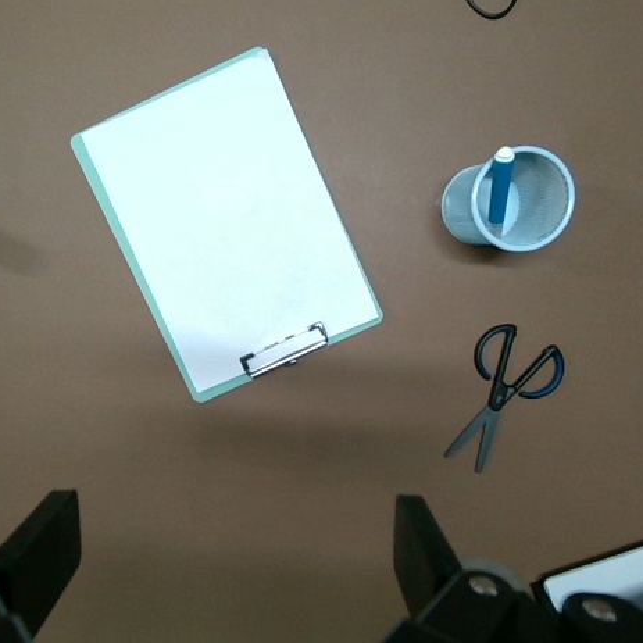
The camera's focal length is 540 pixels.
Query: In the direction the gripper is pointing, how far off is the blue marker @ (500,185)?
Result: roughly 31.7 cm
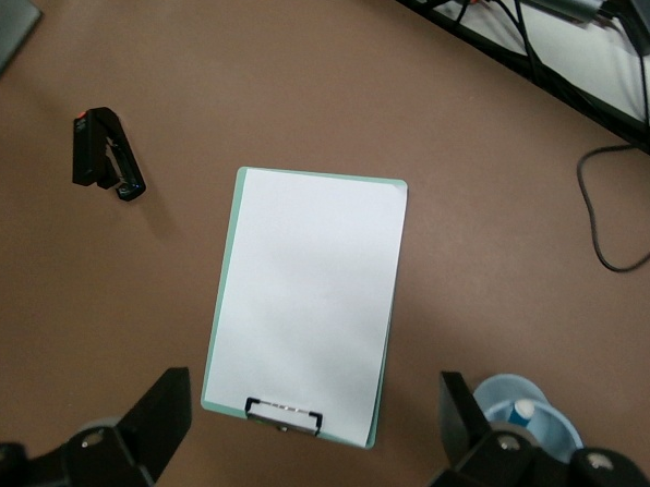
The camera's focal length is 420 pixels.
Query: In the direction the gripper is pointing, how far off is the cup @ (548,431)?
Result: roughly 21.0 cm
